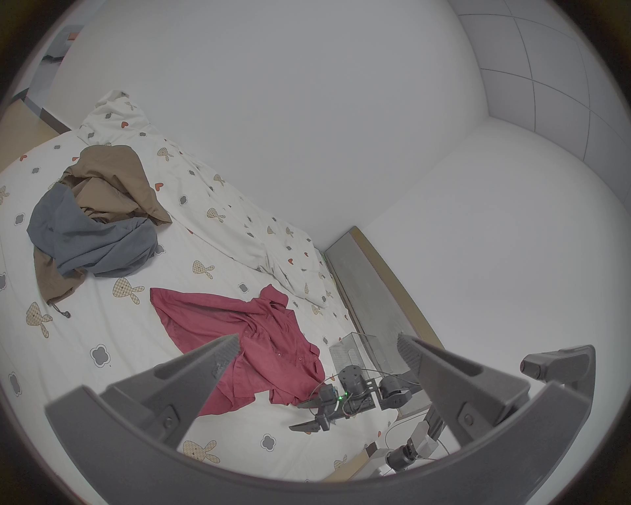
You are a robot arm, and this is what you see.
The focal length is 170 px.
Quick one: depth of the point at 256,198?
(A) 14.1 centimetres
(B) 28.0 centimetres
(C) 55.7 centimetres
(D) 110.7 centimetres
(D)
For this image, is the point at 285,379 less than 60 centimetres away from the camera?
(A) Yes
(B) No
(A)
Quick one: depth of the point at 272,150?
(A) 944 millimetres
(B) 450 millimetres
(A)
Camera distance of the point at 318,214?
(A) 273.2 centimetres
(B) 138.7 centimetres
(B)
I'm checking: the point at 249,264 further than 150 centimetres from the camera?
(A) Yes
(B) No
(B)
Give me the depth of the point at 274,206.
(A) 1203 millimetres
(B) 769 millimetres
(A)
